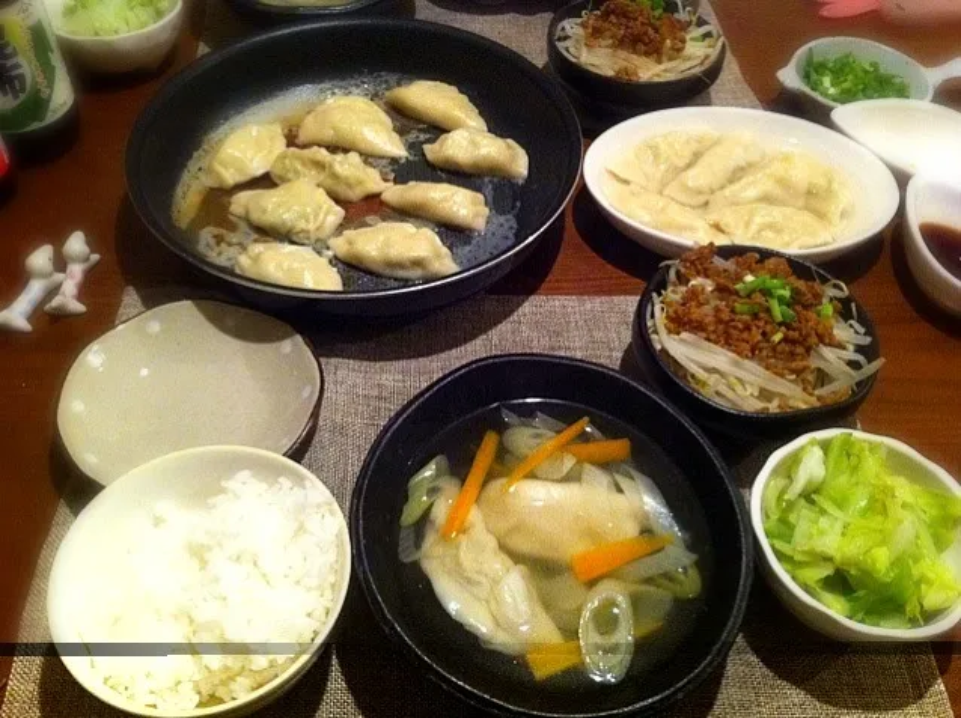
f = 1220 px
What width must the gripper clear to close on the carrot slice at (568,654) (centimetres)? 1.1 cm
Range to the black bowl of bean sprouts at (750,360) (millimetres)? 584 mm
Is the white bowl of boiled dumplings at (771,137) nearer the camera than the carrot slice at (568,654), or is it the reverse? The carrot slice
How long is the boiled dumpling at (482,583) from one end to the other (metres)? 0.071 m
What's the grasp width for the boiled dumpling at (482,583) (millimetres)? 35 mm
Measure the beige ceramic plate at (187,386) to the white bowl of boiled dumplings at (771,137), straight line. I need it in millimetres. 385 mm
